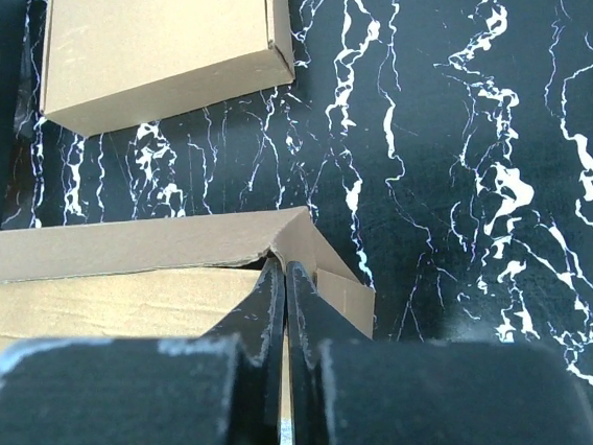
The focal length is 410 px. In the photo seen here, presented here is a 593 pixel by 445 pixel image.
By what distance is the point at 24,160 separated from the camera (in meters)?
0.497

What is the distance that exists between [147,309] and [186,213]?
0.221 m

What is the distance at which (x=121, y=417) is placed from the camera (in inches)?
1.21

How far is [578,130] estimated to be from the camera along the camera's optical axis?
1.028 feet

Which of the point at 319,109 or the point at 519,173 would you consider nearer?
the point at 519,173

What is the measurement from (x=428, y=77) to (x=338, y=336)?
0.333m

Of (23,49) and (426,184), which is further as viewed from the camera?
(23,49)

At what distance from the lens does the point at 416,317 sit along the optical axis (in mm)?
324

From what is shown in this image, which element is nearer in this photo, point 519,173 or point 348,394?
point 348,394

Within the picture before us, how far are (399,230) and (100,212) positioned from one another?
1.041 feet

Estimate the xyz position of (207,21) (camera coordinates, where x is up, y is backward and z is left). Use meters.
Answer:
(0.185, -0.370, 0.082)

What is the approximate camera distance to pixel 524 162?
0.321 meters

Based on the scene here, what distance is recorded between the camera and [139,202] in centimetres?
42.9

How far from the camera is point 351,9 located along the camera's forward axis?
39.6 centimetres

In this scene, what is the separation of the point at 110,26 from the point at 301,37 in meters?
0.195

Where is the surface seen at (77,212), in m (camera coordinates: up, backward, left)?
(0.011, -0.454, 0.246)

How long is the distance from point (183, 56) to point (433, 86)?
22.7cm

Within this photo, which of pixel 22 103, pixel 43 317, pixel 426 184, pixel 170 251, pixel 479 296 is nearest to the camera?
pixel 170 251

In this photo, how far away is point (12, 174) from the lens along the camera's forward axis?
49.8cm

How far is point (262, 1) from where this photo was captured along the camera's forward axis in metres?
0.355

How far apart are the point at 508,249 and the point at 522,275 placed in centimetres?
2.1

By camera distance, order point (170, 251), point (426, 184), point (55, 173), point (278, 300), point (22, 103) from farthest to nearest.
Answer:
point (22, 103), point (55, 173), point (426, 184), point (170, 251), point (278, 300)

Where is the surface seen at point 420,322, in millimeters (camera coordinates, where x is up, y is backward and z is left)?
(-78, -322, -97)
